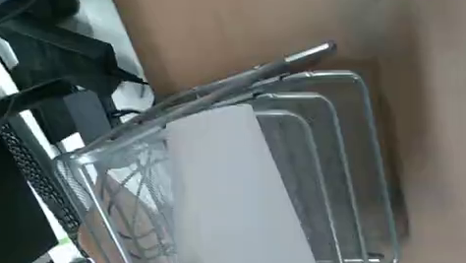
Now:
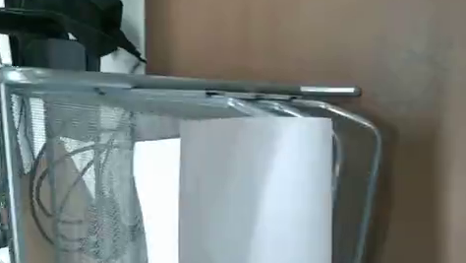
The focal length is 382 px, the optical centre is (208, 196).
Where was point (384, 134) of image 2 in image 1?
[366, 71]
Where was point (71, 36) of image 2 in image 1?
[79, 88]
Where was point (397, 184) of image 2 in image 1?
[393, 106]
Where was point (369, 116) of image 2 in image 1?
[347, 63]
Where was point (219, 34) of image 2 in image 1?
[201, 40]
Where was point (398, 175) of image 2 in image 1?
[391, 99]
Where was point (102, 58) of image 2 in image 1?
[113, 95]
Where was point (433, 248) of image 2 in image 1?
[441, 145]
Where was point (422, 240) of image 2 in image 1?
[430, 143]
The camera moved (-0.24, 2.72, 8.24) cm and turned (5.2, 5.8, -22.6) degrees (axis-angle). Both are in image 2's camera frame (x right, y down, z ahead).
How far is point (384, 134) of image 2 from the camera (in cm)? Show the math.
Match in image 1: (366, 71)
Lens distortion: small
Without the rotation = (366, 71) rotated by (-5.2, -5.8, 22.6) degrees = (348, 170)
Shift in x = 348 - 384 = -36 px
Pixels from centre = 348 - 208 = 140 px
Depth = (focal length * move right - pixels from centre * move ahead) / shift = (382 * (-0.24) - 140 * 8.24) / (-36) = (-91.68 - 1153.6) / (-36) = -1245.28 / (-36) = 34.6 cm
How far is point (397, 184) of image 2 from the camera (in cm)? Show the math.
Match in image 1: (393, 106)
Lens distortion: small
Without the rotation = (393, 106) rotated by (-5.2, -5.8, 22.6) degrees = (359, 210)
Shift in x = 359 - 397 = -38 px
Pixels from centre = 359 - 208 = 151 px
Depth = (focal length * move right - pixels from centre * move ahead) / shift = (382 * (-0.24) - 151 * 8.24) / (-38) = (-91.68 - 1244.24) / (-38) = -1335.92 / (-38) = 35.2 cm
